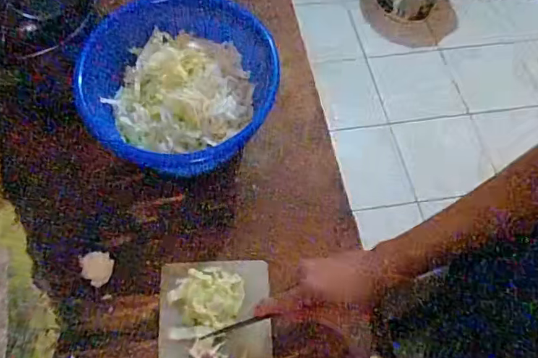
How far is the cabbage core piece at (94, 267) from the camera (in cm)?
66.6
